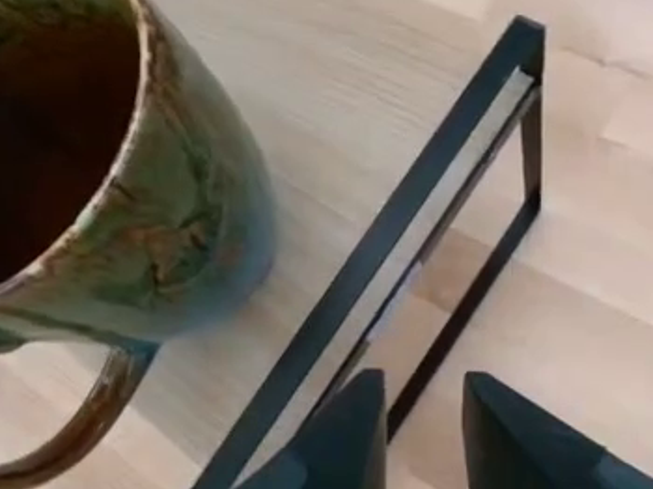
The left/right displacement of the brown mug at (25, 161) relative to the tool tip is 13 cm left.
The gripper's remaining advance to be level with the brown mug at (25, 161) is 11 cm.
